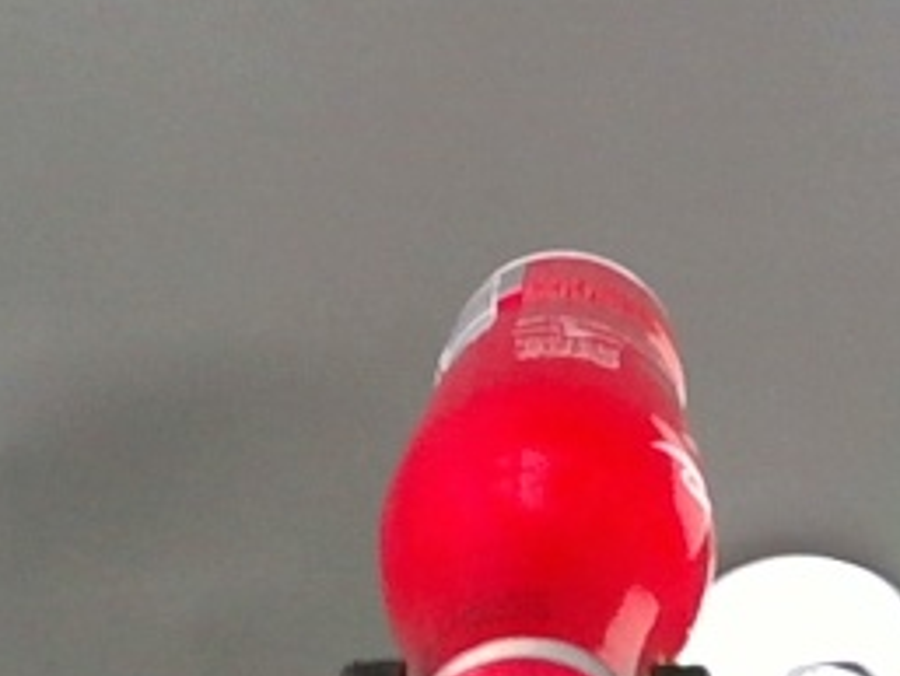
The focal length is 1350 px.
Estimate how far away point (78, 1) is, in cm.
65.3
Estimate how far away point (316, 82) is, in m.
0.671
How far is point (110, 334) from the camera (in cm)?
70.9
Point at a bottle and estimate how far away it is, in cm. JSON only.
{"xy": [551, 551], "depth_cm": 16.9}
